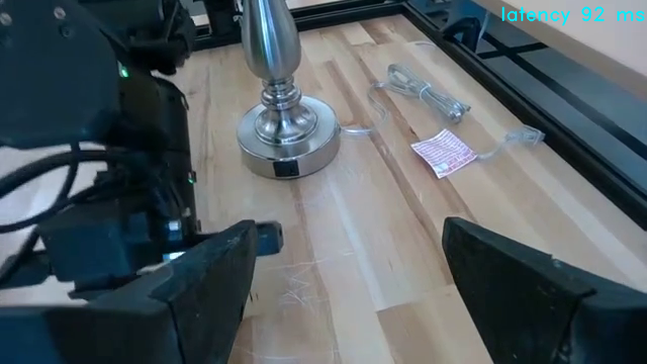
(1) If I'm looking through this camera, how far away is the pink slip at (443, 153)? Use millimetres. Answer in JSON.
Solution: {"answer_mm": 388}
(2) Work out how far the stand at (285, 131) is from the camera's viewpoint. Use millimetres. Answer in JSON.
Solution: {"answer_mm": 377}
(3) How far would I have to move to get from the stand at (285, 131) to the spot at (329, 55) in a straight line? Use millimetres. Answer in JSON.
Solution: {"answer_mm": 272}
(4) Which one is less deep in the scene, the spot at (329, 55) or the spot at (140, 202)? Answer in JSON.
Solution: {"answer": "spot at (140, 202)"}
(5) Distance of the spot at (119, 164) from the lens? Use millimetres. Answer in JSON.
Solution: {"answer_mm": 186}
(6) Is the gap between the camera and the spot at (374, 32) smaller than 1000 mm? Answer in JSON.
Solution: {"answer": true}
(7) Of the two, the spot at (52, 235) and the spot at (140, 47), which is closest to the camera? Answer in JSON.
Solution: {"answer": "spot at (52, 235)"}
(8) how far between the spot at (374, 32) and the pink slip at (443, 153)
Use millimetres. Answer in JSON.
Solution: {"answer_mm": 348}
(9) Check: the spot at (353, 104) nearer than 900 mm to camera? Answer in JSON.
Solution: {"answer": true}
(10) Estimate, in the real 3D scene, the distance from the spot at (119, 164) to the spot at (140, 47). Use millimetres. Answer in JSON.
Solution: {"answer_mm": 72}
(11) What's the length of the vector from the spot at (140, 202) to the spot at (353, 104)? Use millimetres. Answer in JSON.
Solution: {"answer_mm": 354}
